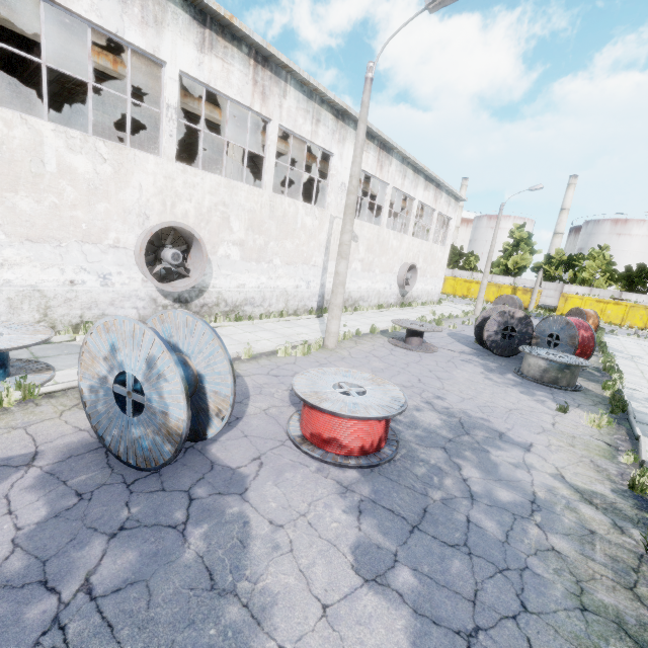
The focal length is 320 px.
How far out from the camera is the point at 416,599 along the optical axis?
10.4ft

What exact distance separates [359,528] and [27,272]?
9.79m

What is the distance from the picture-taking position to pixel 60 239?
855cm

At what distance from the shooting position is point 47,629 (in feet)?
8.40

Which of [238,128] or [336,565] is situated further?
[238,128]

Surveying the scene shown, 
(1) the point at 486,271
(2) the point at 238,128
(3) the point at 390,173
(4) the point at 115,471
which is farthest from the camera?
(1) the point at 486,271

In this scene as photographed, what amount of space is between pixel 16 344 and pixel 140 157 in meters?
6.49

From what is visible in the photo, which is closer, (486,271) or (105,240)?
(105,240)

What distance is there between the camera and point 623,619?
328 centimetres

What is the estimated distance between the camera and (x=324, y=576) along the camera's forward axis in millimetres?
3287

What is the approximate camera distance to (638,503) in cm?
515

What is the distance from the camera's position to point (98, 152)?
28.7 feet

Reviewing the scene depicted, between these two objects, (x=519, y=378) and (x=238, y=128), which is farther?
(x=238, y=128)

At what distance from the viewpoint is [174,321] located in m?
4.86

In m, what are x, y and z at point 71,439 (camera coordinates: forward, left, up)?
(4.81, 3.75, -1.72)

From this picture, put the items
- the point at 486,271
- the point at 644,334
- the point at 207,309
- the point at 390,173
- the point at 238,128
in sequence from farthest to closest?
the point at 644,334
the point at 486,271
the point at 390,173
the point at 238,128
the point at 207,309

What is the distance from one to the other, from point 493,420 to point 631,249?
76389 millimetres

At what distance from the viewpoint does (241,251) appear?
13.0 meters

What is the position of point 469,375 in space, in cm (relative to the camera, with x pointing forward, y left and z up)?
(1059, -475, -167)

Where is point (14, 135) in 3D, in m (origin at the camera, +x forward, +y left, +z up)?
(7.49, 7.15, 4.37)

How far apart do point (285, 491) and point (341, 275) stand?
773cm

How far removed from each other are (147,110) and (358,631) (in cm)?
2496

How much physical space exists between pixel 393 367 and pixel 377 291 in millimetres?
12460
